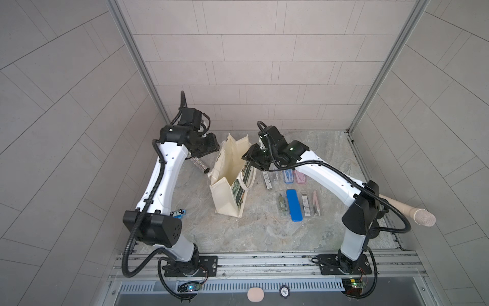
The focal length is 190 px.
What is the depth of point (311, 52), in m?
0.882
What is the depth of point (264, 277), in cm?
71.4
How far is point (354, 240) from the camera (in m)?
0.564
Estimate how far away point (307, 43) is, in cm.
85.0
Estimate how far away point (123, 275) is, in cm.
36.0
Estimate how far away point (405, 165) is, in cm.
82.9
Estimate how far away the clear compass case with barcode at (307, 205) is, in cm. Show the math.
Endpoints: (307, 193), (307, 217)
Actual size ≈ 11.0 cm
Apparent size = 217 − 193 = 24 px
Distance = focal length × actual size / apparent size = 190 × 11.0 / 24 = 87.1 cm
